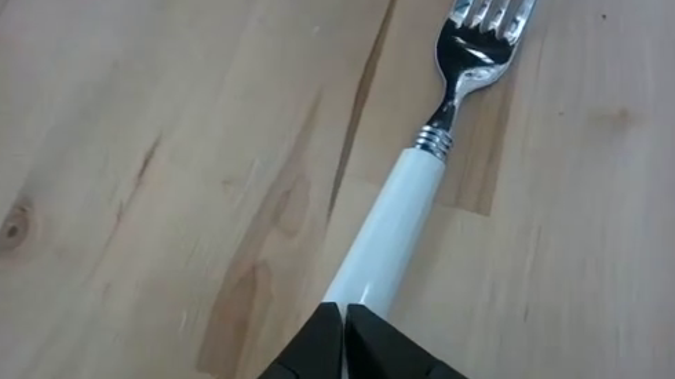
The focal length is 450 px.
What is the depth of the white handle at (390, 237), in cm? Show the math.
Actual size ~ 1.5 cm
Endpoints: (363, 224), (414, 249)
Size in pixels = sqrt((414 - 363)**2 + (249 - 224)**2) = 57 px
Distance = focal length * actual size / size in pixels = 450 * 1.5 / 57 = 11.8 cm
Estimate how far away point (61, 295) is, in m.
0.12
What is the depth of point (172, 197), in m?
0.13
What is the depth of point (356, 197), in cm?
12.8
